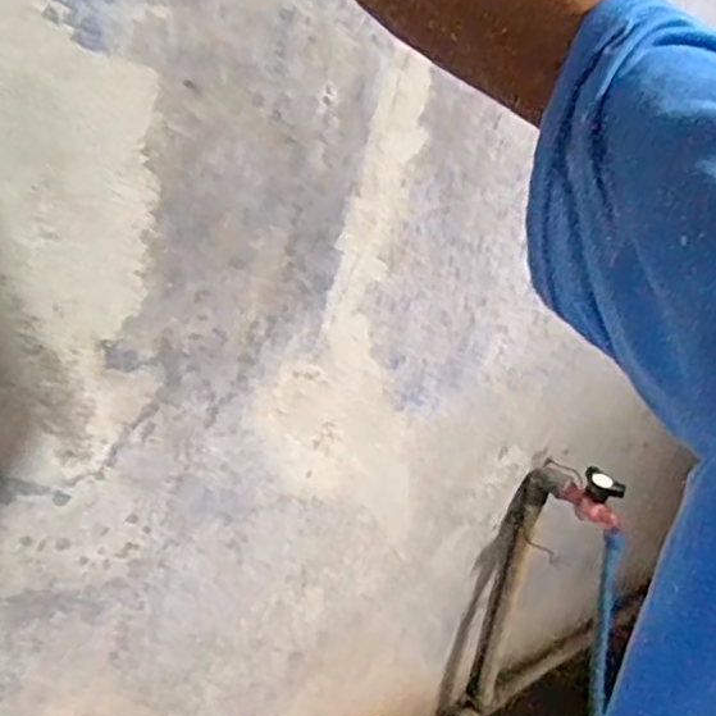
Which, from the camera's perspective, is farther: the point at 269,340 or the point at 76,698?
the point at 76,698

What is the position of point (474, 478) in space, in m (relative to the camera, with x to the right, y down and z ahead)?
(0.133, 0.138, 0.946)

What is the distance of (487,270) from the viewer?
0.774 m

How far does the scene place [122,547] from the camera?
0.682m

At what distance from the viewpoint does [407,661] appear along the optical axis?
108.4 cm

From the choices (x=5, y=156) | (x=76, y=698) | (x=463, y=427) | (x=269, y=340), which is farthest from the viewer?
(x=463, y=427)

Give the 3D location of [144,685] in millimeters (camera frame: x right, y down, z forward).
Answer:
(-203, 311, 789)

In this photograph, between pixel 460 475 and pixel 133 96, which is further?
pixel 460 475

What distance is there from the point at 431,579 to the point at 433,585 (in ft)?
0.047

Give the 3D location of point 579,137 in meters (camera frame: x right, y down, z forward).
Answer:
(0.086, -0.085, 0.319)

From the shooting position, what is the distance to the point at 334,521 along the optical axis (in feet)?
2.739

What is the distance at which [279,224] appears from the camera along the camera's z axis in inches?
24.08

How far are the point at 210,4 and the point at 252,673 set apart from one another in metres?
0.665

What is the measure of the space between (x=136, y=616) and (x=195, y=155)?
414 millimetres

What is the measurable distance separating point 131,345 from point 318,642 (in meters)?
0.477

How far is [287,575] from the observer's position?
2.714ft

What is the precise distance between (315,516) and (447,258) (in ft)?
0.927

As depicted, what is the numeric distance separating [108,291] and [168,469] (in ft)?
0.577

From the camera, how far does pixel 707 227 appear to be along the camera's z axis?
0.913ft

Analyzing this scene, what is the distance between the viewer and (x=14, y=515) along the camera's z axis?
60.4 cm

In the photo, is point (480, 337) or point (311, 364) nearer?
point (311, 364)

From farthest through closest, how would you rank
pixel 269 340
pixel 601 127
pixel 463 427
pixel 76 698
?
pixel 463 427
pixel 76 698
pixel 269 340
pixel 601 127

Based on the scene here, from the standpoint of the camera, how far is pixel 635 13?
1.018 feet
